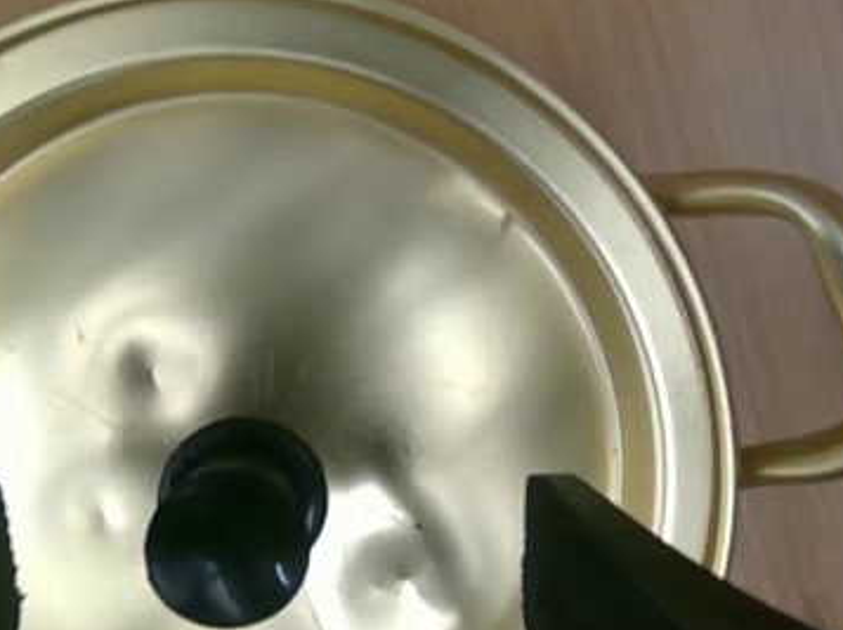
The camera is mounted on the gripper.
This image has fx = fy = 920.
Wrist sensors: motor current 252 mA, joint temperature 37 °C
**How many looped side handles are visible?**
Just one

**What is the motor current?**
The motor current is 252 mA.

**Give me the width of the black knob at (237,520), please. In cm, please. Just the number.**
2.4

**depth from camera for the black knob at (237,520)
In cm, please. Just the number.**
13.0

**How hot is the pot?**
I can't tell the pot's temperature from the photo.

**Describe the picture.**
A dented, gold-coloured pot lid with a black knob is seen from above on a wood-grain surface, with a looped gold handle at the right and dark gripper parts at the bottom edge.

